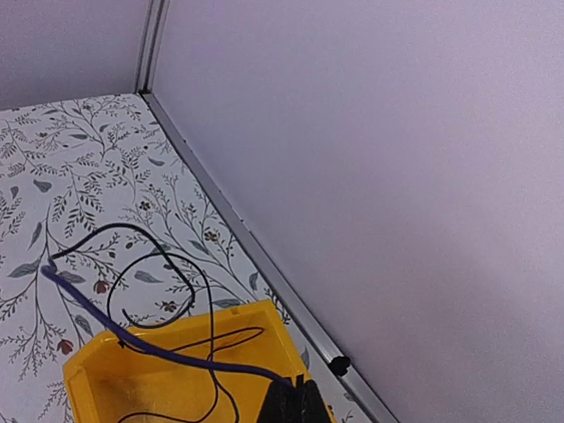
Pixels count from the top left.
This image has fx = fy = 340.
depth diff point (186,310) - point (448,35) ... 0.111 m.
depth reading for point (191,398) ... 0.260 m.
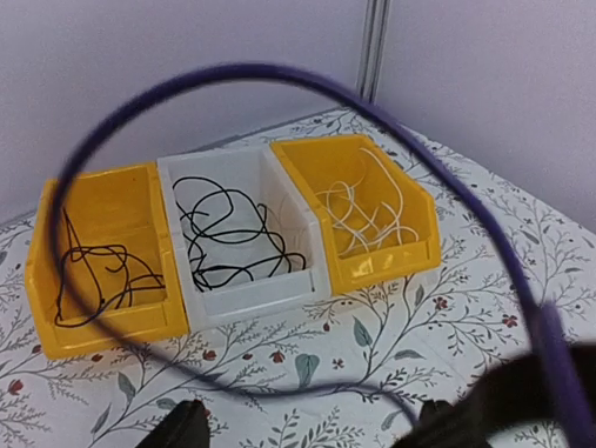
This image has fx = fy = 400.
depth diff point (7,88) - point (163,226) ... 0.051 m.
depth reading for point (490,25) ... 0.529 m.
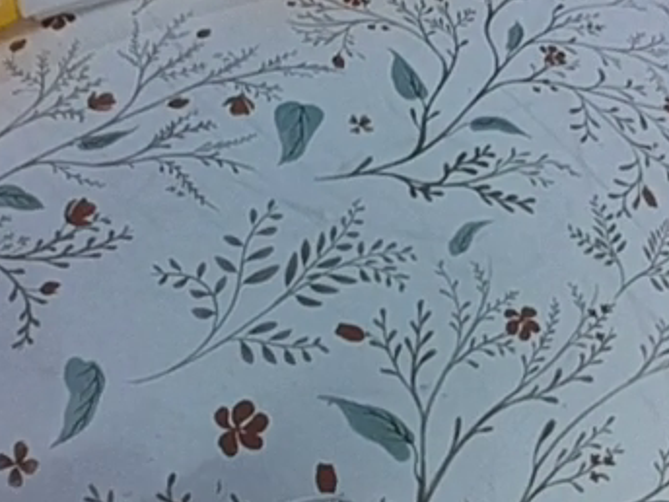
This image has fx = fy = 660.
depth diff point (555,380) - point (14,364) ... 0.028 m.
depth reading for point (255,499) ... 0.180 m.
